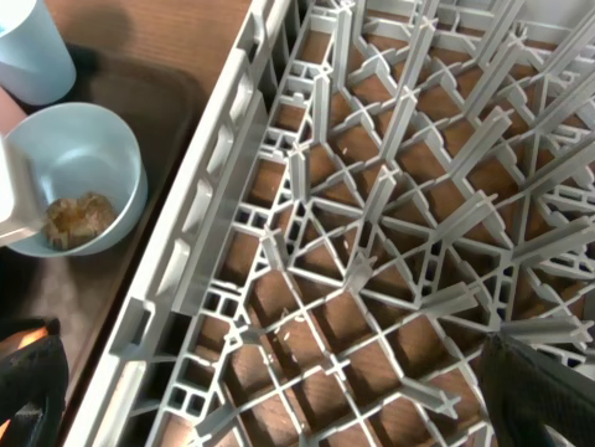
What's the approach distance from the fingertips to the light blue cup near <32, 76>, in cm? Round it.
27

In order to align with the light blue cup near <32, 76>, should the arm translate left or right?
left

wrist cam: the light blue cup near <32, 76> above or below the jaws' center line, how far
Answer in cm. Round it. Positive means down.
-4

